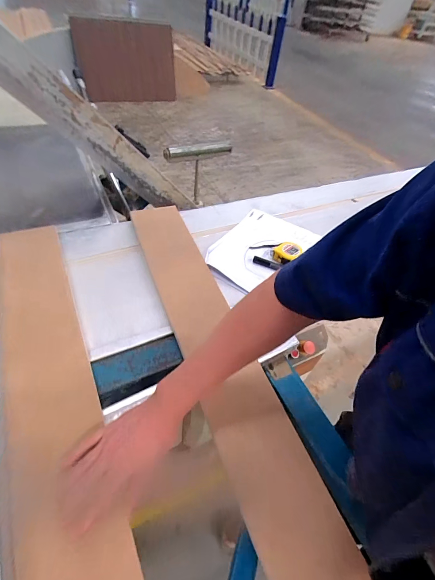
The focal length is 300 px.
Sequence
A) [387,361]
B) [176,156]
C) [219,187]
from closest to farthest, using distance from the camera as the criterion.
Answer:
[387,361] → [176,156] → [219,187]

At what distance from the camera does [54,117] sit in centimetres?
69.2

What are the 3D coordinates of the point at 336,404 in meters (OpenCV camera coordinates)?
(0.543, 0.520, 1.387)

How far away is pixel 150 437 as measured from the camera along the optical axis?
394mm

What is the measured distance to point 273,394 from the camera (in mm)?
494

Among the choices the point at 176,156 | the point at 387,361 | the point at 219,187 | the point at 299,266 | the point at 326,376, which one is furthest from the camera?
the point at 219,187

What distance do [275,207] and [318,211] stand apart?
138 mm

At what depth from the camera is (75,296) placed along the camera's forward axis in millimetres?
584

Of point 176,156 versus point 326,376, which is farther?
point 326,376

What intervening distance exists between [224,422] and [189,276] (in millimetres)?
322

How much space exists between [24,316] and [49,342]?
70 mm

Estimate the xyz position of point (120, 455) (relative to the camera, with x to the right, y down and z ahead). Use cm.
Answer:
(-12.0, 20.5, 38.3)

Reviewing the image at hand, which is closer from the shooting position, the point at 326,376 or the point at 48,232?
the point at 48,232

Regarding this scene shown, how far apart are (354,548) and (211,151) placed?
1.208 metres

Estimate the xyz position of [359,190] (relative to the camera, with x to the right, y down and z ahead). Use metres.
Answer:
(0.488, -0.343, 1.030)

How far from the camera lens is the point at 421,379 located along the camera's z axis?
220 millimetres

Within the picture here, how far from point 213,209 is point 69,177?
2.349ft

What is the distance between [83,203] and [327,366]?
1.397 metres

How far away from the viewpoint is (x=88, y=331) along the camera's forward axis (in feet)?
1.836

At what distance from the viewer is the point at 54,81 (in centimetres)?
63.5

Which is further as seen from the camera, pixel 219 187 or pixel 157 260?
pixel 219 187

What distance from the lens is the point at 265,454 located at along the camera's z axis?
43.9 centimetres

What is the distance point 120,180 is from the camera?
0.864 meters
